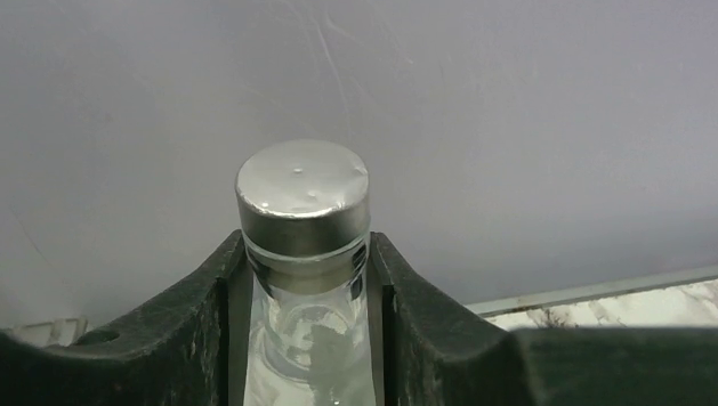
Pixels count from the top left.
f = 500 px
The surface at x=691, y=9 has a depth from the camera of 30.0 cm.
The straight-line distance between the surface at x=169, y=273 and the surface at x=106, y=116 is 13.0 cm.
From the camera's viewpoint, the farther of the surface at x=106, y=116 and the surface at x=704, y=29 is the surface at x=704, y=29.
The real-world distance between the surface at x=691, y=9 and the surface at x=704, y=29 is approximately 2.1 cm.
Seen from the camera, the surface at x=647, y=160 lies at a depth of 37.1 cm.
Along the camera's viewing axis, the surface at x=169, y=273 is 35.1 cm out.
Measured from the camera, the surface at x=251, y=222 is 11.6 cm away.
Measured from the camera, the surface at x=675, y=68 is 32.5 cm away.
